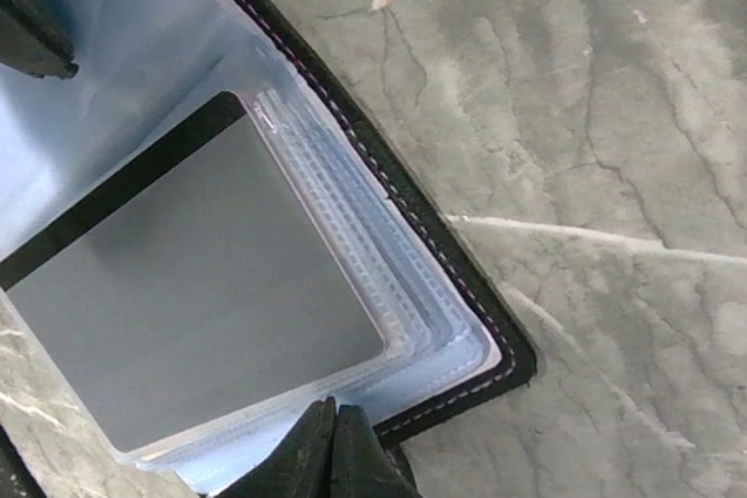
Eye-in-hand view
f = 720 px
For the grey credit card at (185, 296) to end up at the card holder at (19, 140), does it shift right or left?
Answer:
Left.
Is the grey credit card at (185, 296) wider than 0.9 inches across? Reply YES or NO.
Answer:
YES.
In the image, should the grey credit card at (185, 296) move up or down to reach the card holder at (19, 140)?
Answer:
Up.
